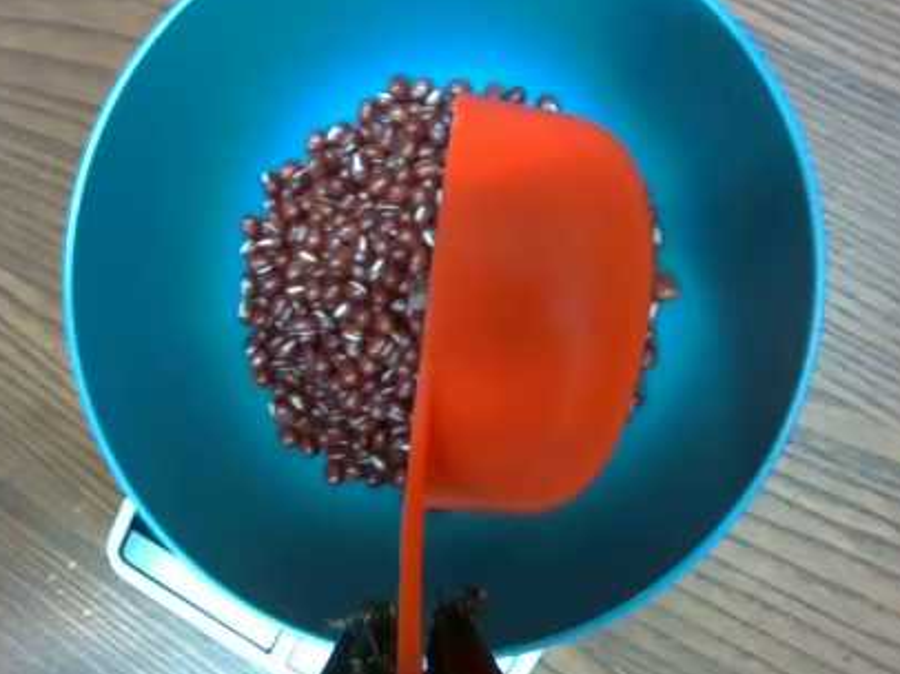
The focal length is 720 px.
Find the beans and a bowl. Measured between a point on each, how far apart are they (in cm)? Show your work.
Beans: at (329, 313), depth ≈ 20.6 cm
Bowl: at (136, 402), depth ≈ 17.9 cm
Offset in the image plane ≈ 5.1 cm
Depth offset = 20.6 - 17.9 = 2.7 cm
Total distance = √(offset in the image plane² + depth offset²) = √(5.1² + 2.7²) = 5.8 cm
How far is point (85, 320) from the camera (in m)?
0.169
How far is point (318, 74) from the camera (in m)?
0.199
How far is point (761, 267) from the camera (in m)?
0.160
